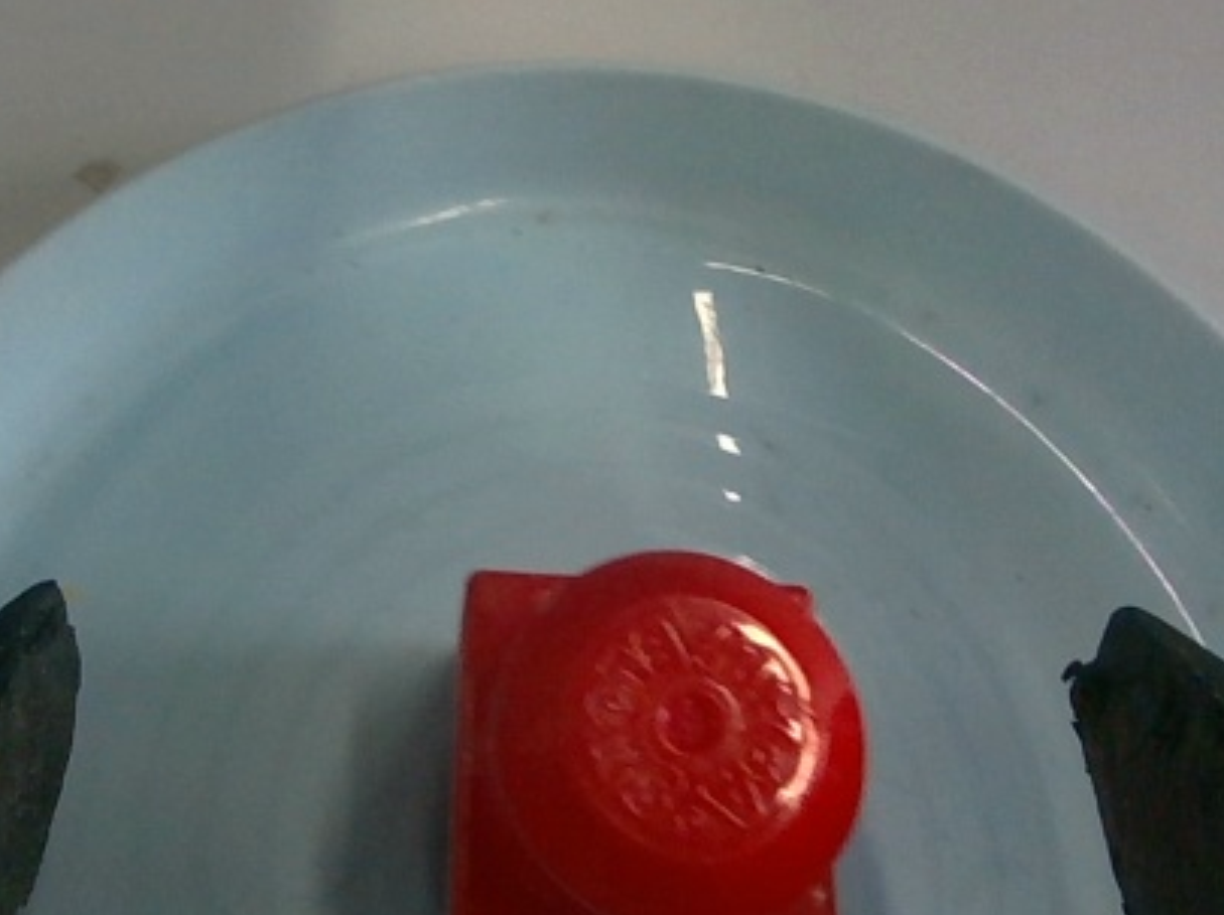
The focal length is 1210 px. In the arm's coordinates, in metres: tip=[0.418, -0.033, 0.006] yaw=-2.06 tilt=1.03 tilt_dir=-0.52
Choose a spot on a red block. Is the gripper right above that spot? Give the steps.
Red block: at (663, 759)
Where the gripper would land: (582, 630)
Error right in the image: about 0.003 m
Error up in the image: about -0.013 m
Image right, in the arm's axes = (cos(yaw), sin(yaw)) = (cos(-2.06), sin(-2.06)) = (-0.470, -0.883)
Image up, in the arm's axes = (-sin(yaw), cos(yaw)) = (0.883, -0.470)
Move = error right * image right + error up * image up = 0.003 * (-0.470, -0.883) + (-0.013) * (0.883, -0.470) = (-0.013, 0.003) m
Target = tip + move = (0.418, -0.033) + (-0.013, 0.003) = (0.405, -0.030) m
Length of the move = sqrt((-0.013)^2 + 0.003^2) = 0.013 m
Lined up (within 0.02 m)? 0.013 < 0.02, so yes
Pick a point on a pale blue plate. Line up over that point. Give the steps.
Pale blue plate: at (243, 397)
Where the gripper would land: (582, 630)
Error right in the image: about -0.037 m
Error up in the image: about 0.038 m
Image right, in the arm's axes = (cos(yaw), sin(yaw)) = (cos(-2.06), sin(-2.06)) = (-0.470, -0.883)
Image up, in the arm's axes = (-sin(yaw), cos(yaw)) = (0.883, -0.470)
Move = error right * image right + error up * image up = -0.037 * (-0.470, -0.883) + 0.038 * (0.883, -0.470) = (0.051, 0.015) m
Target = tip + move = (0.418, -0.033) + (0.051, 0.015) = (0.469, -0.018) m
Length of the move = sqrt(0.051^2 + 0.015^2) = 0.053 m
Lined up to begin with (within 0.02 m)? 0.053 >= 0.02, so no
